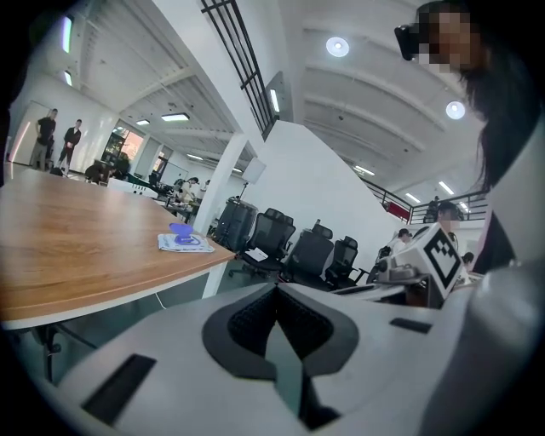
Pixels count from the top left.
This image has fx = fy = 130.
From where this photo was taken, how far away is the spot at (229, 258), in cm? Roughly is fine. Its depth is about 62 centimeters.
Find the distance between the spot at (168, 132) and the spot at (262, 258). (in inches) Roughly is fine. 228 inches
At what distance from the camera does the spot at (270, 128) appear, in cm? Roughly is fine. Its depth is about 341 centimeters.
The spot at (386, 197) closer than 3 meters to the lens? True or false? false
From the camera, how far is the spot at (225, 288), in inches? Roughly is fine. 58 inches or so.
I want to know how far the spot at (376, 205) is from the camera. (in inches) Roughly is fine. Maybe 110 inches.
